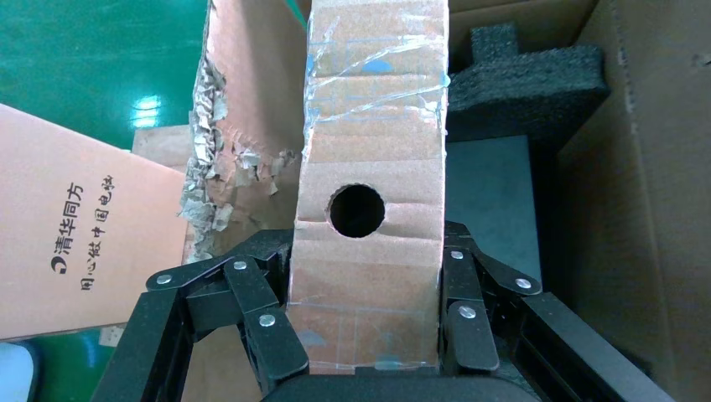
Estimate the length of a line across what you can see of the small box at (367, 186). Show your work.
Actual span ≈ 5.1 cm
Opposite edges: (299, 185), (444, 188)
Apparent span = sqrt((444 - 299)^2 + (188 - 185)^2) = 145 px
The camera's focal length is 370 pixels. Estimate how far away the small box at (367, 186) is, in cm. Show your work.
Distance = focal length * actual span / apparent span = 370 * 5.1 / 145 = 13.0 cm
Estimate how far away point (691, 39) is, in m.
0.228
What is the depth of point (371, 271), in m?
0.124
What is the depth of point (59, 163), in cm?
69.3
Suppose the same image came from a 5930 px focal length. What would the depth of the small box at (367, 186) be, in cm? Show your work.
Distance = focal length * actual span / apparent span = 5930 * 5.1 / 145 = 208.6 cm
